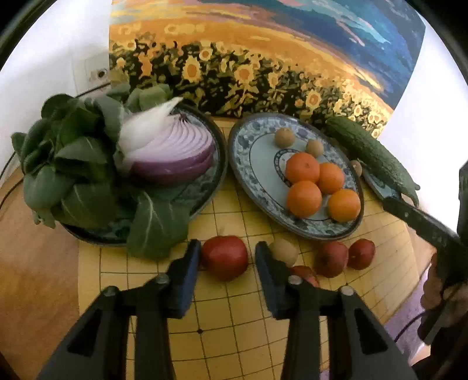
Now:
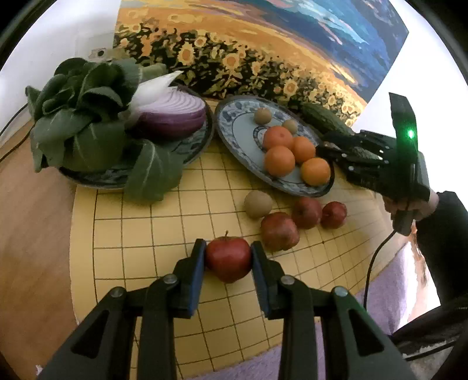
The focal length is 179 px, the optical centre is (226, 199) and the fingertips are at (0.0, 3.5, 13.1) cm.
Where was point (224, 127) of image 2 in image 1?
[240, 157]
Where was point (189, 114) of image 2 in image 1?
[191, 158]
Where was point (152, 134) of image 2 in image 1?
[150, 183]
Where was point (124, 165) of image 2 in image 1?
[126, 214]
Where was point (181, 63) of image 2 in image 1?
[187, 80]
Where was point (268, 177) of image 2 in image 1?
[290, 219]
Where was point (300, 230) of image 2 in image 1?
[324, 278]
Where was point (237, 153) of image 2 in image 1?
[253, 193]
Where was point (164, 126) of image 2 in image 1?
[161, 176]
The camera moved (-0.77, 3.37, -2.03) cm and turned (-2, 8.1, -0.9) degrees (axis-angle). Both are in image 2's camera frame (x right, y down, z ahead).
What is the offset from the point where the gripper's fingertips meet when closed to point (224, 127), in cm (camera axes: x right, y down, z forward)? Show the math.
Match in image 1: (240, 157)
Lens distortion: too large to triangulate
Depth by eye ≈ 18.8 cm
Right of the camera ≈ -0.2 cm
Down from the camera ≈ -8.0 cm
From the fingertips = (right, down, depth) - fingertips = (-0.2, -8.0, 18.8) - (0.0, 3.5, 13.1) = (-0.2, -11.5, 5.7) cm
Is that point where the fingertips would close? no
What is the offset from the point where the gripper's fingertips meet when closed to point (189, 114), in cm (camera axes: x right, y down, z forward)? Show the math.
Match in image 1: (191, 158)
Lens distortion: too large to triangulate
Depth by eye ≈ 11.8 cm
Right of the camera ≈ -2.7 cm
Down from the camera ≈ -6.2 cm
From the fingertips = (right, down, depth) - fingertips = (-2.7, -6.2, 11.8) - (0.0, 3.5, 13.1) = (-2.7, -9.7, -1.3) cm
Is that point where the fingertips would close? no
